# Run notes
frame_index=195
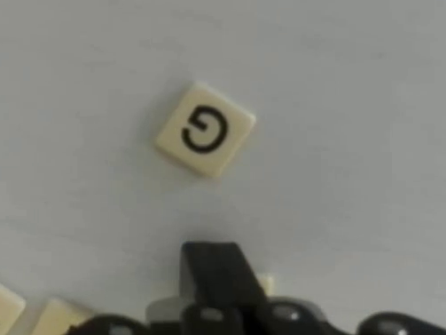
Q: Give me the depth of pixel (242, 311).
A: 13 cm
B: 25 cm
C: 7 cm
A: A
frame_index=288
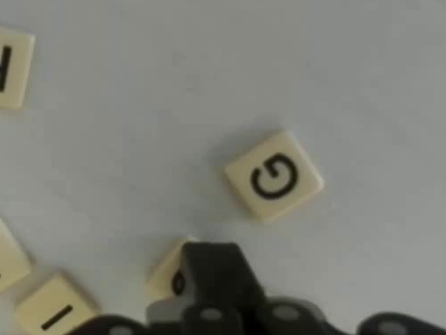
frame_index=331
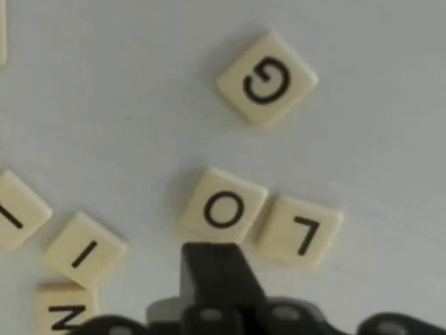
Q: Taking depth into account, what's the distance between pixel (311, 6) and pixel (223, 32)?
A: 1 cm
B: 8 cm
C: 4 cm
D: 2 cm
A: D
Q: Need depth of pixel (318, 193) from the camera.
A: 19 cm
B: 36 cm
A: A
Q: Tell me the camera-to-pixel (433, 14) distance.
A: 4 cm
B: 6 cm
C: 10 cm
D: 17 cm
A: D
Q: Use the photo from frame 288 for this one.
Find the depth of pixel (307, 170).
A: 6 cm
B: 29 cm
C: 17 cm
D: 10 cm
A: C
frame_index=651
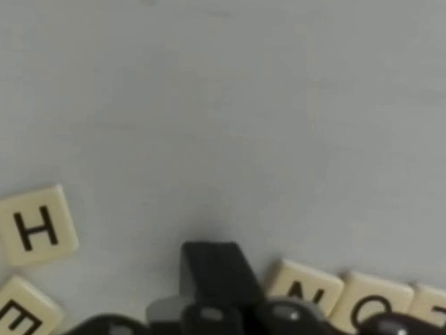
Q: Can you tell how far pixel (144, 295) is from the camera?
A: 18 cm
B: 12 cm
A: A
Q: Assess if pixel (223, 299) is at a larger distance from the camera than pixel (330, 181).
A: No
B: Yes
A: A
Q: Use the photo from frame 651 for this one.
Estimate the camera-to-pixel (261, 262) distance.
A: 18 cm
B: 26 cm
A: A
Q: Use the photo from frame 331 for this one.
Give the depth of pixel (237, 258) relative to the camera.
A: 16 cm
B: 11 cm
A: A
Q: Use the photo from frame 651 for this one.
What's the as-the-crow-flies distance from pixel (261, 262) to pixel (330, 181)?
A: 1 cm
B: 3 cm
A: B
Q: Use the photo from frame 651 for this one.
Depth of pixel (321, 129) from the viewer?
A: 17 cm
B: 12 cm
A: A
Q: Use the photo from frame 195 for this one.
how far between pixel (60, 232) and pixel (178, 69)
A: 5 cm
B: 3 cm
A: A
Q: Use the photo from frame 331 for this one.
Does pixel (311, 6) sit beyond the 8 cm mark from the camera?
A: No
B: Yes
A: B
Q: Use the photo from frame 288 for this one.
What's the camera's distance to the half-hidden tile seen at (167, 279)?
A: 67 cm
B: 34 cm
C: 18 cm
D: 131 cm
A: C
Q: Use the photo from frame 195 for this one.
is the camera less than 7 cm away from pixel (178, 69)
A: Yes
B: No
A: B
